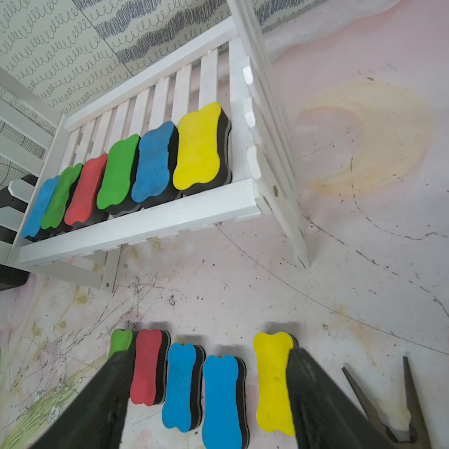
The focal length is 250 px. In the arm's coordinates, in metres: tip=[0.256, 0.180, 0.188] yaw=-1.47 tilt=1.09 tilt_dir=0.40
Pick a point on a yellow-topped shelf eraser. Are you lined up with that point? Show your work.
Yellow-topped shelf eraser: pixel (273, 347)
Where the gripper would land if lowered straight down: (301, 375)
Offset right in the image ~ -0.017 m
Offset up in the image ~ 0.020 m
Image right, in the arm's axes = (cos(yaw), sin(yaw)) = (cos(-1.47), sin(-1.47)) = (0.101, -0.995)
Image up, in the arm's axes = (-sin(yaw), cos(yaw)) = (0.995, 0.101)
Move = offset right * image right + offset up * image up = -0.017 * (0.101, -0.995) + 0.020 * (0.995, 0.101) = (0.018, 0.019) m
Goal = tip + move = (0.256, 0.180) + (0.018, 0.019) = (0.274, 0.199) m
Distance to move = sqrt(0.018**2 + 0.019**2) = 0.026 m
Lined up (within 0.02 m)? 0.026 >= 0.02, so no
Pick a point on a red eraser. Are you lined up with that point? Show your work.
Red eraser: pixel (153, 340)
Where the gripper would land if lowered straight down: (301, 375)
Offset right in the image ~ -0.158 m
Offset up in the image ~ 0.032 m
Image right, in the arm's axes = (cos(yaw), sin(yaw)) = (cos(-1.47), sin(-1.47)) = (0.101, -0.995)
Image up, in the arm's axes = (-sin(yaw), cos(yaw)) = (0.995, 0.101)
Move = offset right * image right + offset up * image up = -0.158 * (0.101, -0.995) + 0.032 * (0.995, 0.101) = (0.016, 0.160) m
Goal = tip + move = (0.256, 0.180) + (0.016, 0.160) = (0.272, 0.340) m
Distance to move = sqrt(0.016**2 + 0.160**2) = 0.161 m
Lined up (within 0.02 m)? 0.161 >= 0.02, so no
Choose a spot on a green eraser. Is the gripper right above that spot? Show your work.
Green eraser: pixel (121, 340)
Where the gripper would land if lowered straight down: (301, 375)
Offset right in the image ~ -0.209 m
Offset up in the image ~ 0.034 m
Image right, in the arm's axes = (cos(yaw), sin(yaw)) = (cos(-1.47), sin(-1.47)) = (0.101, -0.995)
Image up, in the arm's axes = (-sin(yaw), cos(yaw)) = (0.995, 0.101)
Move = offset right * image right + offset up * image up = -0.209 * (0.101, -0.995) + 0.034 * (0.995, 0.101) = (0.013, 0.211) m
Goal = tip + move = (0.256, 0.180) + (0.013, 0.211) = (0.269, 0.391) m
Distance to move = sqrt(0.013**2 + 0.211**2) = 0.211 m
Lined up (within 0.02 m)? 0.211 >= 0.02, so no
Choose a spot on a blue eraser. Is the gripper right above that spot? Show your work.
Blue eraser: pixel (180, 409)
Where the gripper would land if lowered straight down: (301, 375)
Offset right in the image ~ -0.116 m
Offset up in the image ~ -0.027 m
Image right, in the arm's axes = (cos(yaw), sin(yaw)) = (cos(-1.47), sin(-1.47)) = (0.101, -0.995)
Image up, in the arm's axes = (-sin(yaw), cos(yaw)) = (0.995, 0.101)
Move = offset right * image right + offset up * image up = -0.116 * (0.101, -0.995) + (-0.027) * (0.995, 0.101) = (-0.039, 0.113) m
Goal = tip + move = (0.256, 0.180) + (-0.039, 0.113) = (0.217, 0.293) m
Distance to move = sqrt((-0.039)**2 + 0.113**2) = 0.120 m
Lined up (within 0.02 m)? 0.120 >= 0.02, so no
